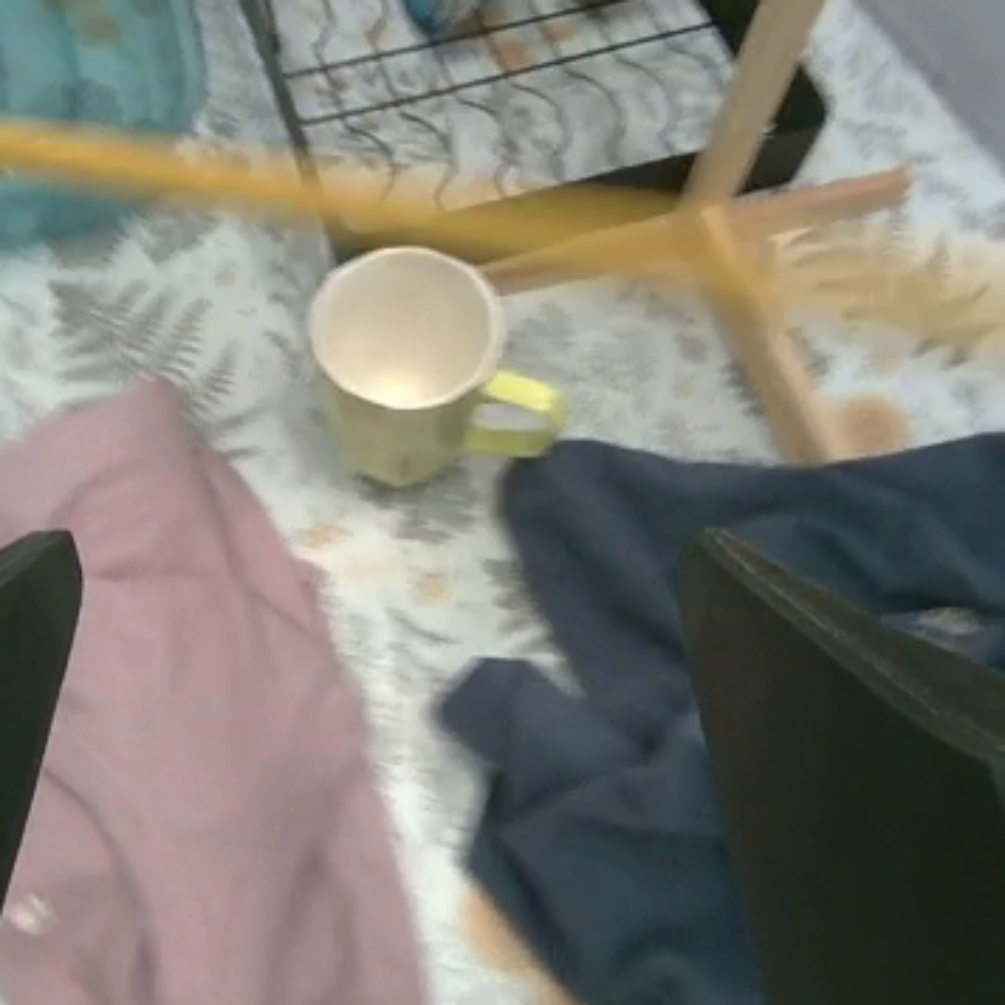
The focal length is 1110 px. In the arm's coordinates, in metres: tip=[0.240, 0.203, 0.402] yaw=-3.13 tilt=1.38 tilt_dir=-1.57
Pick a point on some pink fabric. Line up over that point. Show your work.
Pink fabric: at (204, 927)
Going straight down, the gripper lands at: (339, 881)
Error right in the image ≈ -0.054 m
Error up in the image ≈ -0.019 m
Image right, in the arm's axes = (cos(yaw), sin(yaw)) = (cos(-3.13), sin(-3.13)) = (-1.000, -0.012)
Image up, in the arm's axes = (-sin(yaw), cos(yaw)) = (0.012, -1.000)
Move = error right · image right + error up · image up = -0.054 · (-1.000, -0.012) + (-0.019) · (0.012, -1.000) = (0.054, 0.020) m
Target = tip + move = (0.240, 0.203) + (0.054, 0.020) = (0.294, 0.223) m
Distance to move = √(0.054² + 0.020²) = 0.058 m
Already lined up (within 0.02 m)? 0.058 ≥ 0.02, so no
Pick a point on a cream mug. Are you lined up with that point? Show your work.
Cream mug: at (405, 320)
Going straight down, the gripper lands at: (339, 881)
Error right in the image ≈ 0.024 m
Error up in the image ≈ 0.226 m
Image right, in the arm's axes = (cos(yaw), sin(yaw)) = (cos(-3.13), sin(-3.13)) = (-1.000, -0.012)
Image up, in the arm's axes = (-sin(yaw), cos(yaw)) = (0.012, -1.000)
Move = error right · image right + error up · image up = 0.024 · (-1.000, -0.012) + 0.226 · (0.012, -1.000) = (-0.021, -0.226) m
Target = tip + move = (0.240, 0.203) + (-0.021, -0.226) = (0.219, -0.023) m
Distance to move = √((-0.021)² + (-0.226)²) = 0.227 m
Lined up (within 0.02 m)? 0.227 ≥ 0.02, so no
